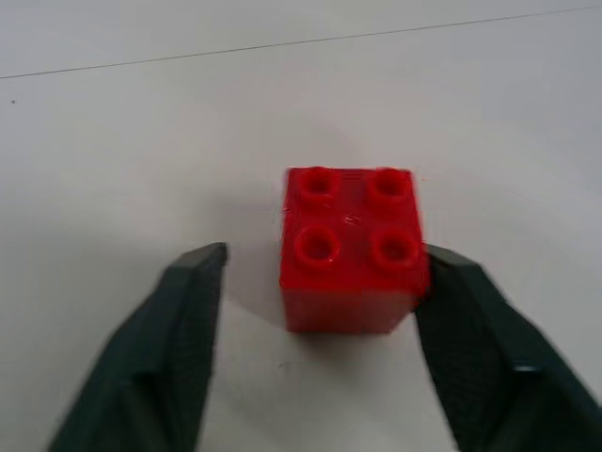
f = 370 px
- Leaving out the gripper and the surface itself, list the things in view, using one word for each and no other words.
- Brick
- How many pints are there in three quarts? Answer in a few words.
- Six pints
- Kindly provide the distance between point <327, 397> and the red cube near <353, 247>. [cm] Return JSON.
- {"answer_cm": 4}
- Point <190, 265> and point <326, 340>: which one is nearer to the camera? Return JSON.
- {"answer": "point <190, 265>"}
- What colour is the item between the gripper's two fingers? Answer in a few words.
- Bright red
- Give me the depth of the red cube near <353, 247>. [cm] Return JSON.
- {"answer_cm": 8}
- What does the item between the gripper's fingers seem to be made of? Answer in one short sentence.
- It seems to be made of plastic.
